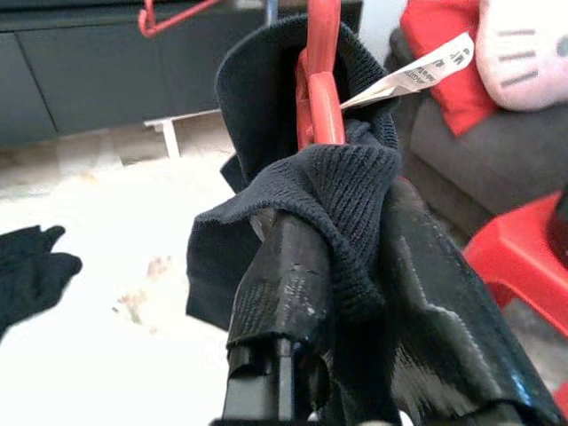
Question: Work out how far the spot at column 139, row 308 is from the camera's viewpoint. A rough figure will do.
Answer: About 89 centimeters

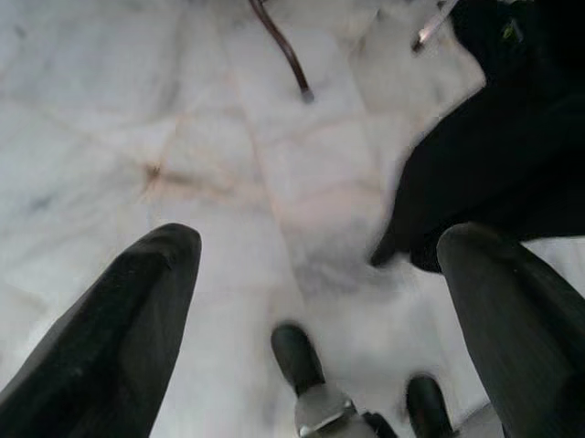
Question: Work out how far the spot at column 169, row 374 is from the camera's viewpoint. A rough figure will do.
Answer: About 8 centimeters

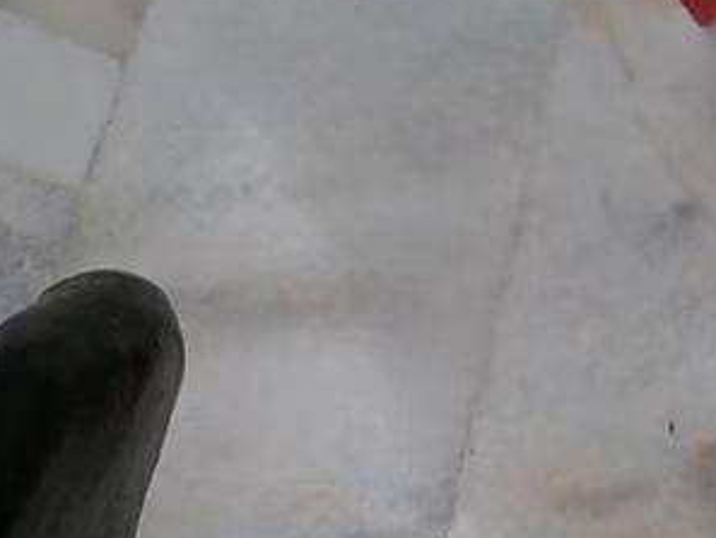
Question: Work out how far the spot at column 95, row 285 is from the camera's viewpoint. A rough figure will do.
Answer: About 11 centimeters

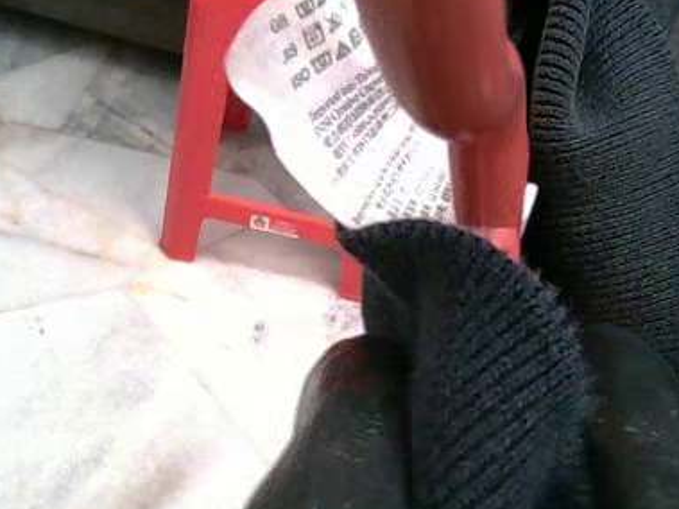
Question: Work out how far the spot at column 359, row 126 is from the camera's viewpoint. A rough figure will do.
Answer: About 10 centimeters

